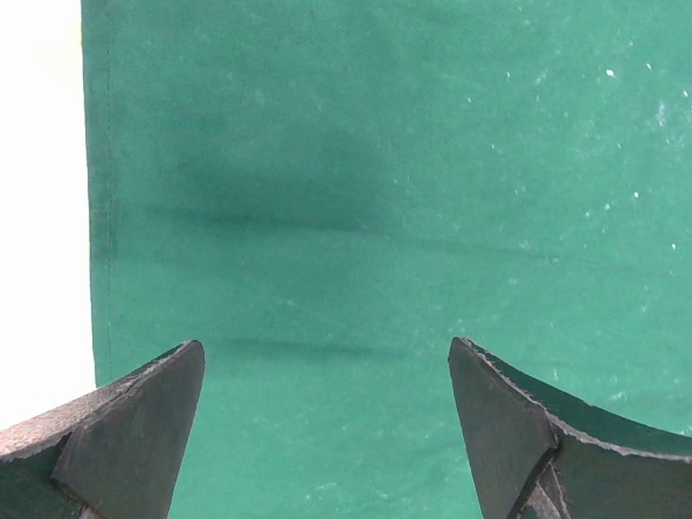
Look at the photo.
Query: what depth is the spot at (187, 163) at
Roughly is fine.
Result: approx. 0.17m
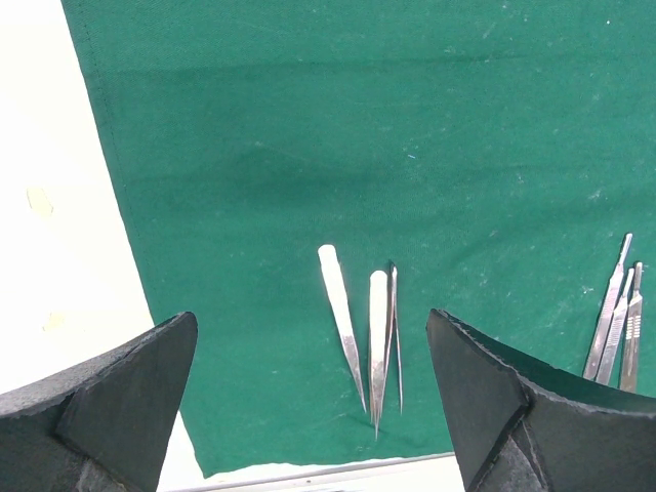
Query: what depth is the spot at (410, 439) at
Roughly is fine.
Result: approx. 0.32m
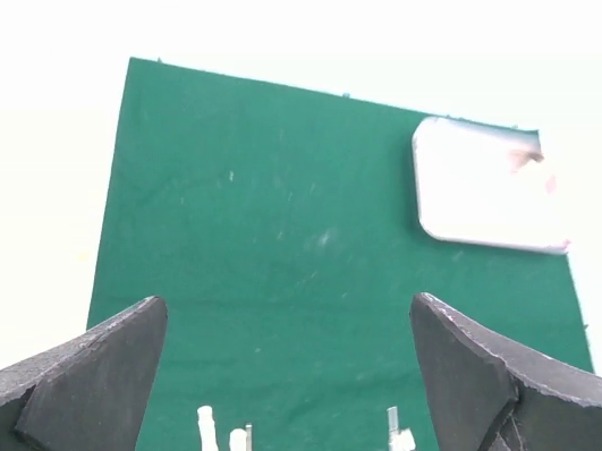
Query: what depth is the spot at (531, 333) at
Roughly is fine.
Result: approx. 0.55m
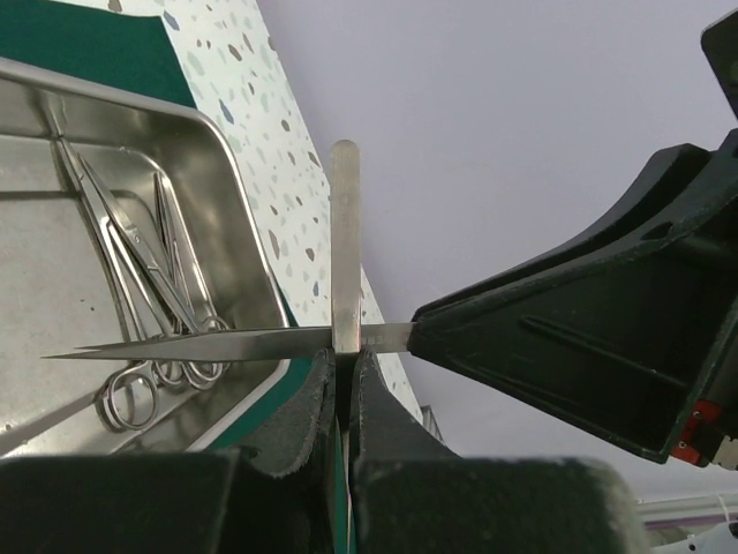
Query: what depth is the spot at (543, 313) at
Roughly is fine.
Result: approx. 0.14m
